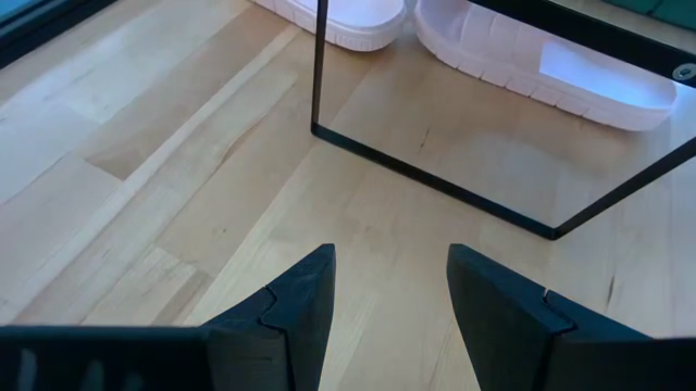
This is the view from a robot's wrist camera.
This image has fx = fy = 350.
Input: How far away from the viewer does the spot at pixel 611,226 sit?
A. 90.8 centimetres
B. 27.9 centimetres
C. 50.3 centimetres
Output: B.
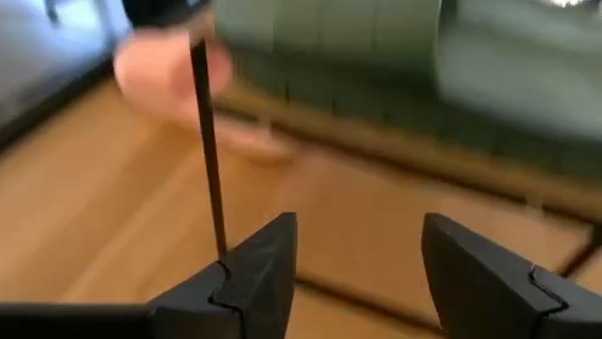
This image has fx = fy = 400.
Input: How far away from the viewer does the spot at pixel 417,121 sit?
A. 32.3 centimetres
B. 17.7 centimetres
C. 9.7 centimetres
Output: B.
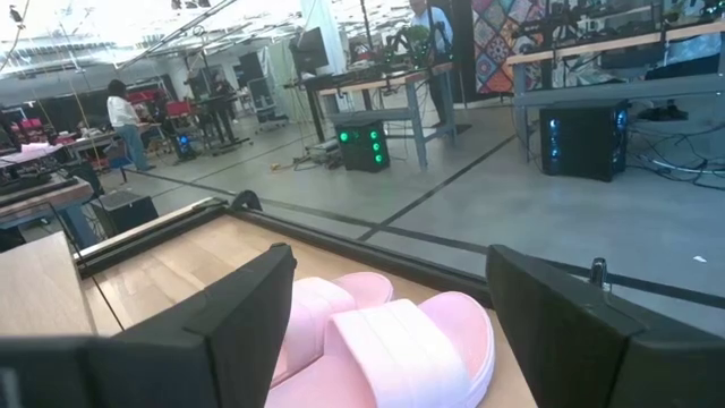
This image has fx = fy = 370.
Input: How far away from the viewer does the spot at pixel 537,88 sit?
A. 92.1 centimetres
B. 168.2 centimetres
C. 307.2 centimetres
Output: C.
